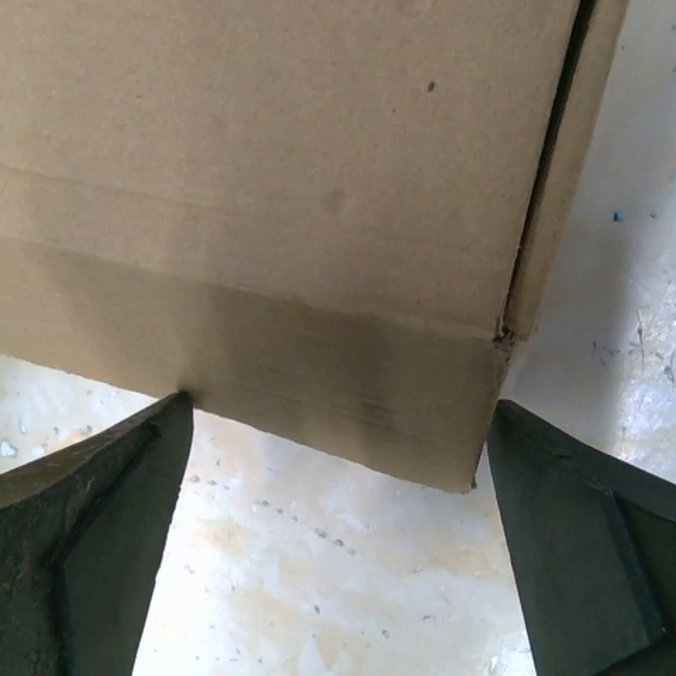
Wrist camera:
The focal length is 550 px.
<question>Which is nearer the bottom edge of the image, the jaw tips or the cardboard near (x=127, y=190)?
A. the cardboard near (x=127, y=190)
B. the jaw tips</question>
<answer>B</answer>
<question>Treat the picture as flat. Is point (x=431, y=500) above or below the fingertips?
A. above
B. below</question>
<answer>B</answer>
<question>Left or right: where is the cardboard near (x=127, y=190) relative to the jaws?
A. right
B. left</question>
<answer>B</answer>
